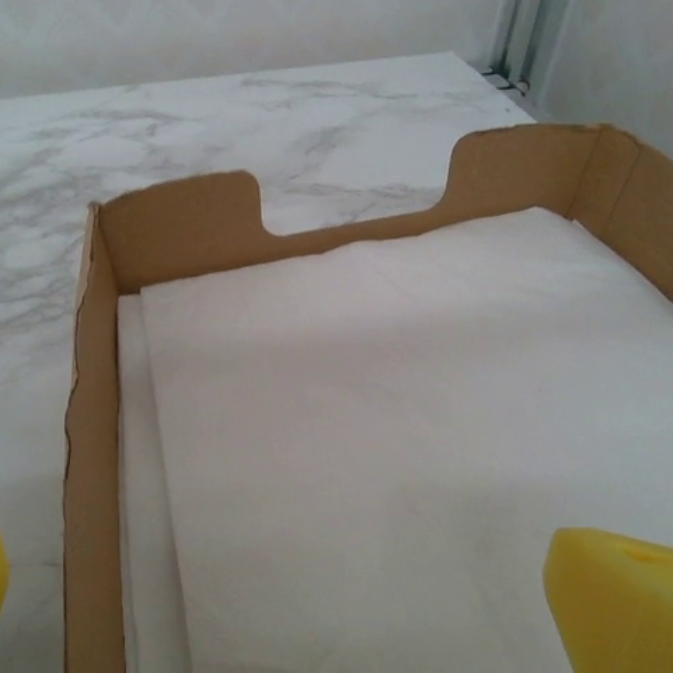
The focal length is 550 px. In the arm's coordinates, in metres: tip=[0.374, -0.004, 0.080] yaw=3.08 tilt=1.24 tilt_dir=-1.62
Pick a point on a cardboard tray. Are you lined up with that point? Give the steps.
Cardboard tray: pixel (654, 211)
Spot straight below the gripper: (283, 652)
Error right in the picture ≈ 0.143 m
Error up in the picture ≈ 0.143 m
Picture right, in the arm's axes = (cos(yaw), sin(yaw)) = (cos(3.08), sin(3.08)) = (-0.998, 0.062)
Picture up, in the arm's axes = (-sin(yaw), cos(yaw)) = (-0.062, -0.998)
Move = error right × picture right + error up × picture up = 0.143 × (-0.998, 0.062) + 0.143 × (-0.062, -0.998) = (-0.152, -0.134) m
Goal = tip + move = (0.374, -0.004) + (-0.152, -0.134) = (0.222, -0.138) m
Distance to move = √((-0.152)² + (-0.134)²) = 0.203 m
Lined up (within 0.02 m)? 0.203 ≥ 0.02, so no
